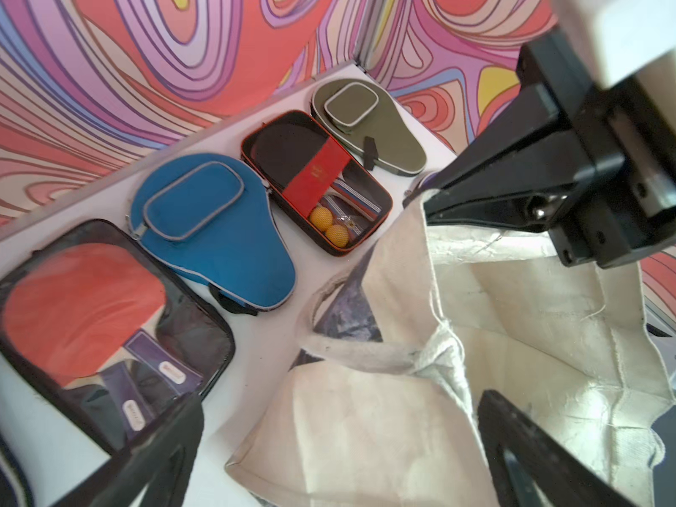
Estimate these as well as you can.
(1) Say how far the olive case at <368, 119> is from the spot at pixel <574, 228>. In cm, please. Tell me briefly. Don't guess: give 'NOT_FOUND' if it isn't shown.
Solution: Roughly 55.2 cm in a straight line.
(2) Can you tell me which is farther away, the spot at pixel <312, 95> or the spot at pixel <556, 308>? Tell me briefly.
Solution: The spot at pixel <312, 95> is more distant.
